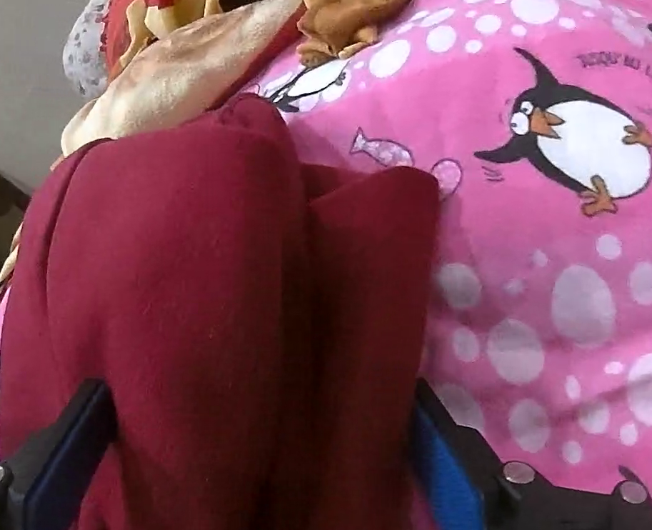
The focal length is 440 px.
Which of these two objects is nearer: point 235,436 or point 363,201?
point 235,436

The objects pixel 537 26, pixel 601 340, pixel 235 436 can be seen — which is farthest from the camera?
pixel 537 26

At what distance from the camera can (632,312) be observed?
0.320 feet

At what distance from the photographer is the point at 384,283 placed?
11.0cm

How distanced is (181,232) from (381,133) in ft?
0.282

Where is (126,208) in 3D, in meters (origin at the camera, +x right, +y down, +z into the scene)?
(-0.051, -0.015, 0.104)

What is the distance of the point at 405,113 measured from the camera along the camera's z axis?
14.6 cm

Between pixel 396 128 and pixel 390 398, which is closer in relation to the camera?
pixel 390 398

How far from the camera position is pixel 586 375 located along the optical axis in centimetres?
10.4

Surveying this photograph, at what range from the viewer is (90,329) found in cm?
9.7

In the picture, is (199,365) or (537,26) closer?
(199,365)

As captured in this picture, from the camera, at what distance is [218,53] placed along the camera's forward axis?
0.798ft

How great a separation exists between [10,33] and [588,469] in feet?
5.292

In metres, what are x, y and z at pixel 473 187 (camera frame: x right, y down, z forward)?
(0.045, -0.023, 0.126)

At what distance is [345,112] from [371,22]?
0.066 metres

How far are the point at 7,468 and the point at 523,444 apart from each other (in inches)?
4.87

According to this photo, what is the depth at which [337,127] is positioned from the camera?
0.526 feet

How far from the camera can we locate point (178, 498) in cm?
7.7

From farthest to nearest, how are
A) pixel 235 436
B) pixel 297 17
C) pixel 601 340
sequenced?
pixel 297 17
pixel 601 340
pixel 235 436

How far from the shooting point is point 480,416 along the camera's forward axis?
0.366ft

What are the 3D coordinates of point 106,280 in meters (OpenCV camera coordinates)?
(-0.053, 0.004, 0.097)

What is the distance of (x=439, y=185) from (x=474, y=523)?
0.097 metres

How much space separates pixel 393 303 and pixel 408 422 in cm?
3.0
